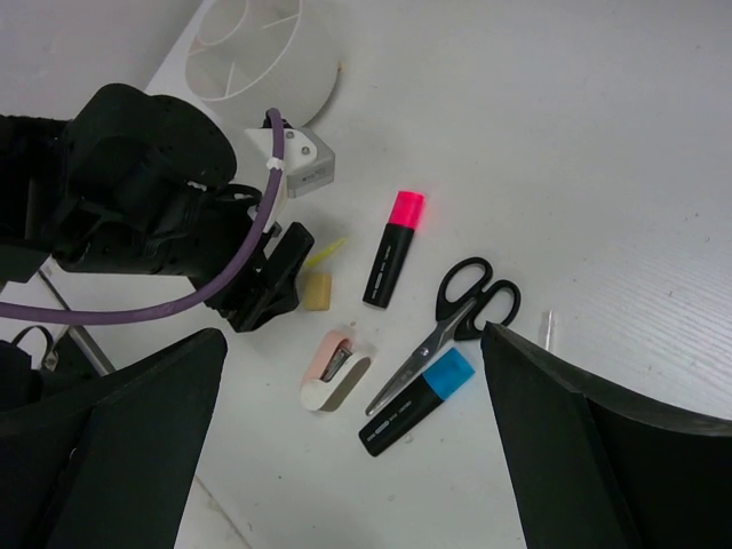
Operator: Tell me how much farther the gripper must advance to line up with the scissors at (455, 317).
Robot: 123 millimeters
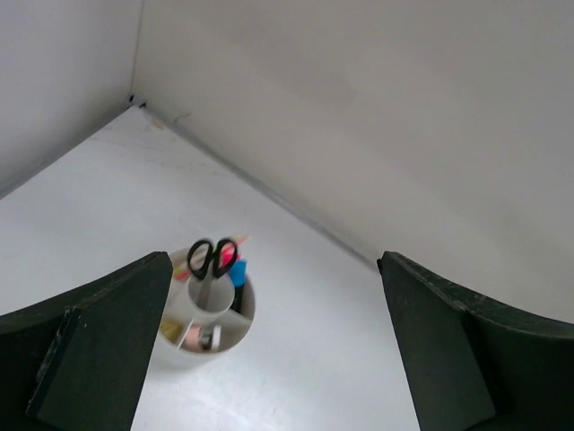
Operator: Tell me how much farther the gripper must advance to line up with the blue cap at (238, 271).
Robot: 168 millimeters
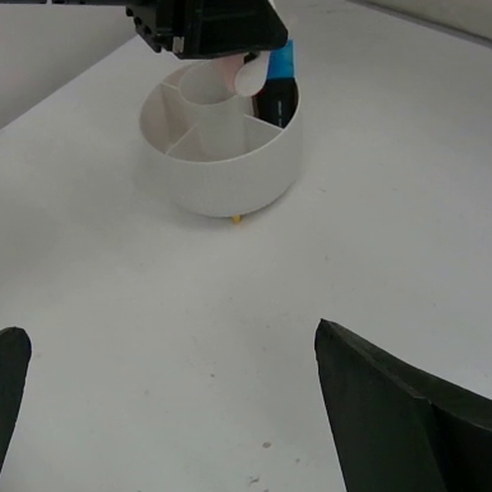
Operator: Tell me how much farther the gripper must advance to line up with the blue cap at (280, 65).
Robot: 340 millimeters
